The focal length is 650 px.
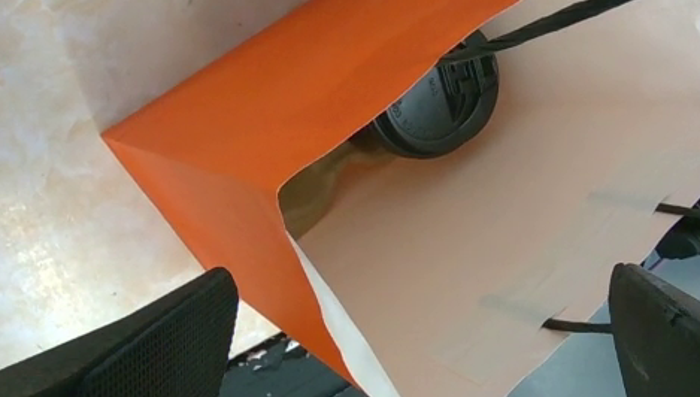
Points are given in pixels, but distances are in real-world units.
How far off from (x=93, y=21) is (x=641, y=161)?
1.028 feet

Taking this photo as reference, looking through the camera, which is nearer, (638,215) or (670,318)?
(670,318)

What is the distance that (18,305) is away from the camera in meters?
0.391

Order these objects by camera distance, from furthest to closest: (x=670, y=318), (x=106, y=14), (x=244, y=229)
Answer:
(x=106, y=14) > (x=244, y=229) > (x=670, y=318)

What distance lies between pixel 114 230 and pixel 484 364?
0.257m

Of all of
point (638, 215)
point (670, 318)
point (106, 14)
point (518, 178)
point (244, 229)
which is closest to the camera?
point (670, 318)

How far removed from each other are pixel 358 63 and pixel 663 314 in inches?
6.06

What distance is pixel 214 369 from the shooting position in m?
0.137

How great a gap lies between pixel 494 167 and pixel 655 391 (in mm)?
263

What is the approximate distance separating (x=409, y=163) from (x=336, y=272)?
0.101 metres

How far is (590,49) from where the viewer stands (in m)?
0.337

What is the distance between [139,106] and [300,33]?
11.9cm

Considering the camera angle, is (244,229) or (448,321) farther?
(448,321)

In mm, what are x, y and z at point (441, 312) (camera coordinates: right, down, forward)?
(42, 52, 291)

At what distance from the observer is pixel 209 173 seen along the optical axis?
0.716 feet

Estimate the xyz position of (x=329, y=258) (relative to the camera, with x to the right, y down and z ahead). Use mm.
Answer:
(-12, 36, 388)

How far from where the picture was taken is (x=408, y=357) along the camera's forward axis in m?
0.275

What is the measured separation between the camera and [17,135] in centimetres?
37.8

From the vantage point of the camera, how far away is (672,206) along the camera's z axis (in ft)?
0.883

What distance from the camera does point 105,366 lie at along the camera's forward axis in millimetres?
92

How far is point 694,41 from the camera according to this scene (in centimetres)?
28.5

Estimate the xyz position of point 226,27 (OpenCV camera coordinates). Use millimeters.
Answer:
(-78, -110, 425)

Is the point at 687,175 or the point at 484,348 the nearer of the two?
the point at 484,348
